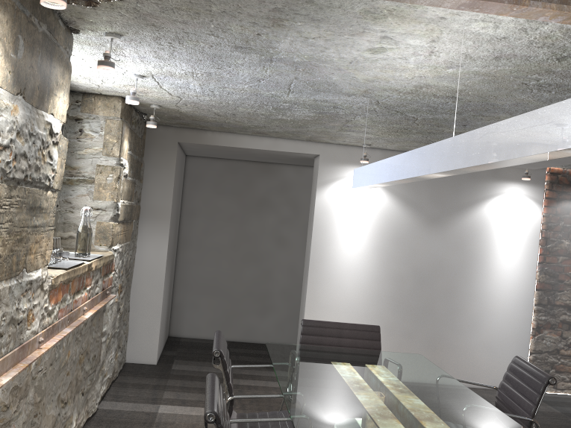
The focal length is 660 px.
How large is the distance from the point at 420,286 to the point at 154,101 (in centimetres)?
304

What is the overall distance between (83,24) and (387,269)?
13.2ft

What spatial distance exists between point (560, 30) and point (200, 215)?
17.8 ft

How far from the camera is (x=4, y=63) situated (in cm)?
210

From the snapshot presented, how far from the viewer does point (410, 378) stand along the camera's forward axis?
318 cm

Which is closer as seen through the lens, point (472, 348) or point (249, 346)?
point (472, 348)

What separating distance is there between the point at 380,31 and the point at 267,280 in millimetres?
5150

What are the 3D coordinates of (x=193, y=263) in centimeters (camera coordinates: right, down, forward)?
(-102, 55, 732)

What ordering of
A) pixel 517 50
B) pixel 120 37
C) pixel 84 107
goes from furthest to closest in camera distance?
pixel 84 107 > pixel 120 37 > pixel 517 50

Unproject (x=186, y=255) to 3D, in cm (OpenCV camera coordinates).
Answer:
(-109, 46, 732)

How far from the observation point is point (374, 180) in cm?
326

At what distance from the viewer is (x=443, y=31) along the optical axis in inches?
94.8

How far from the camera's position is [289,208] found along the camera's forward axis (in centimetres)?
743

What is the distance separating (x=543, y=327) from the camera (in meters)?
6.05

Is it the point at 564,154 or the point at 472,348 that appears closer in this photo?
the point at 564,154

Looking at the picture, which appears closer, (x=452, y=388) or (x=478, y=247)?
(x=452, y=388)

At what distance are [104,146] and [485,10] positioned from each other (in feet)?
10.5

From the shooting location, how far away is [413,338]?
617 cm

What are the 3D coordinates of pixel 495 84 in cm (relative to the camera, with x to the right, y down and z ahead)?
(100, -62, 315)

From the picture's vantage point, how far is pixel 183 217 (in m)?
7.31

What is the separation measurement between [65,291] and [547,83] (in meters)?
2.49

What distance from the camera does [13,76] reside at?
2188 millimetres

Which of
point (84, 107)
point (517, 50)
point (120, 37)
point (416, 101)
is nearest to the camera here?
point (517, 50)
